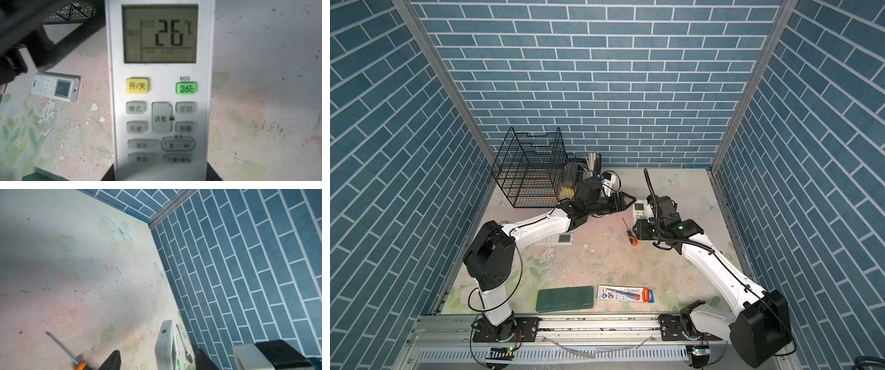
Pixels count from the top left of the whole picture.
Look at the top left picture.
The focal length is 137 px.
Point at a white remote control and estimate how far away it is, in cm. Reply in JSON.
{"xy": [160, 90], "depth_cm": 6.1}
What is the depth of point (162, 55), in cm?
5.9
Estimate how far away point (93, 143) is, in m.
0.303
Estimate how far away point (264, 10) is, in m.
0.226
